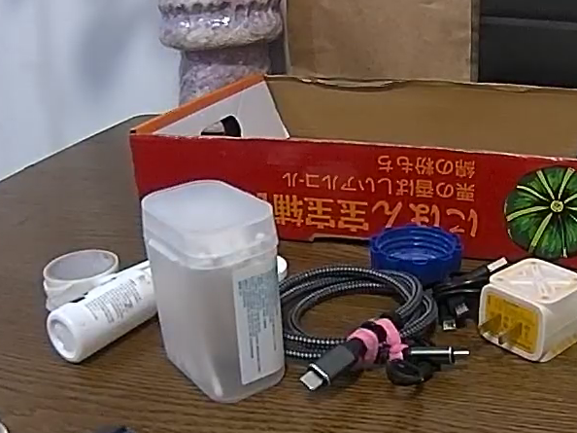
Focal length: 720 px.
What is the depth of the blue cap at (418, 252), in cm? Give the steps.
True size ≈ 5.8 cm
Edges: (372, 237), (461, 267)
Size in pixels = √((461 - 372)² + (267 - 237)²) = 94 px
Depth = focal length · true size / size in pixels = 720 · 5.8 / 94 = 44.4 cm
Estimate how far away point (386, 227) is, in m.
0.442
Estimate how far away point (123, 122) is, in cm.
83.5
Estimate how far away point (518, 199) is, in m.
0.426
